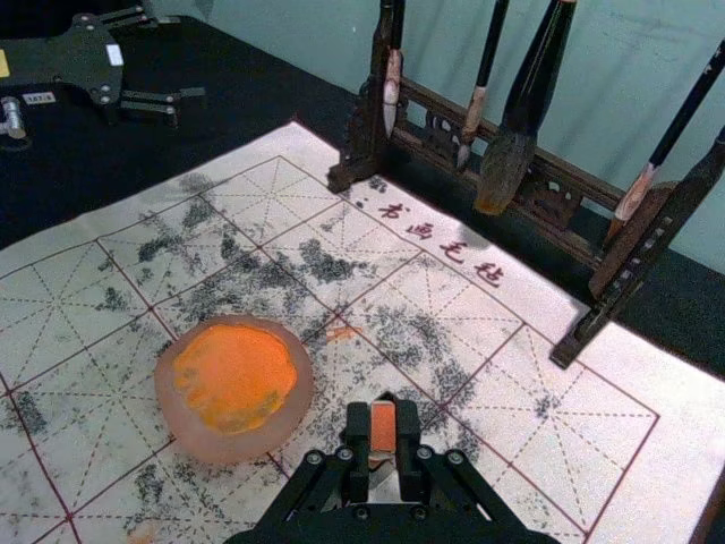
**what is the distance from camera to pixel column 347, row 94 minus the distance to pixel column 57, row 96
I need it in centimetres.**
roughly 25.2 cm

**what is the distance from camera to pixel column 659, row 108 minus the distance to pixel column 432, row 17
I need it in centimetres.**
roughly -9.7 cm

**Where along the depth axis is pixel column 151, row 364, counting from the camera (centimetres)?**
roughly 30.3 cm

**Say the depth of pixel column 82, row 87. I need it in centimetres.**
roughly 30.6 cm

